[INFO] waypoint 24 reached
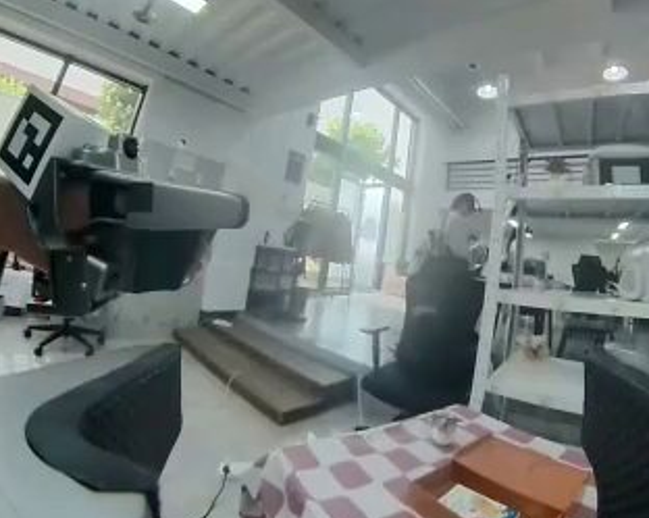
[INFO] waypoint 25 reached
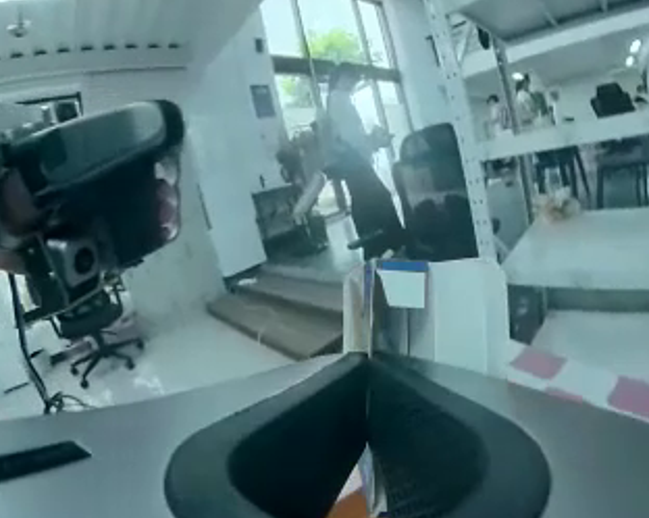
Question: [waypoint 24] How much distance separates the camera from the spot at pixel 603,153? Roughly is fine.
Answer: ~0.9 m

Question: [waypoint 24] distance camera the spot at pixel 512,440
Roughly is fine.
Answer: ~0.7 m

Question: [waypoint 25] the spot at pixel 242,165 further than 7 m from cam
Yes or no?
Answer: no

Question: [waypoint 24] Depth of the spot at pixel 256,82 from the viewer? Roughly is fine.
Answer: ~3.3 m

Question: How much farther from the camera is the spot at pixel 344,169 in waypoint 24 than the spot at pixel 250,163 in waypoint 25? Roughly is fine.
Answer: 1.2 m

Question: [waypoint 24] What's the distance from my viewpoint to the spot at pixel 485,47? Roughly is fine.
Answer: ~1.7 m

